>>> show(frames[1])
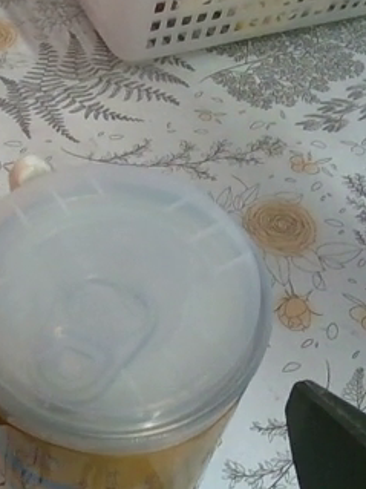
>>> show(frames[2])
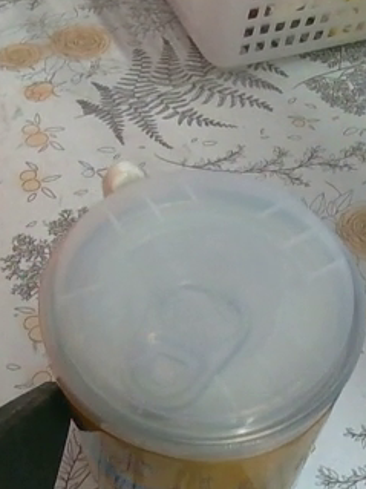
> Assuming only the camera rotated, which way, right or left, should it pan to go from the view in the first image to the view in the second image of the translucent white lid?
left
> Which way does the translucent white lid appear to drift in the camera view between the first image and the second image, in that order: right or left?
right
